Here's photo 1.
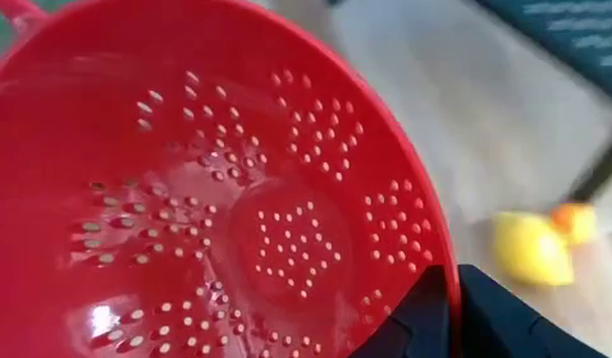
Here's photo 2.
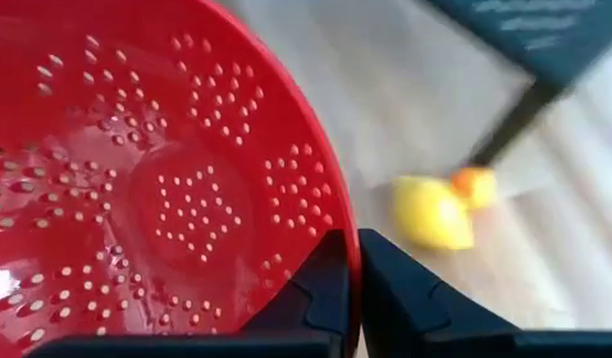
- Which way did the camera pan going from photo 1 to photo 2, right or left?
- Right
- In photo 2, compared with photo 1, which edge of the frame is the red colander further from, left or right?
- Right
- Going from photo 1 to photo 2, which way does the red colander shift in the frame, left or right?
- Left
